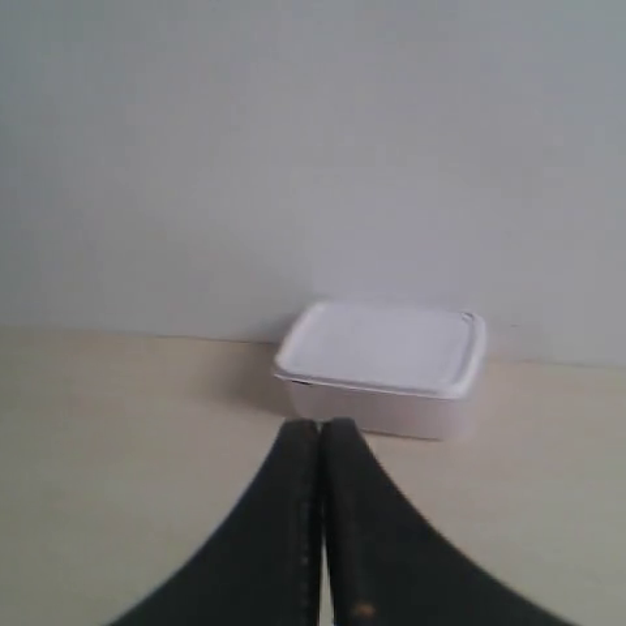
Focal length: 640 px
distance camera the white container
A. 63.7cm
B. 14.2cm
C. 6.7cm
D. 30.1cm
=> A
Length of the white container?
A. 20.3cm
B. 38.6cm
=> A
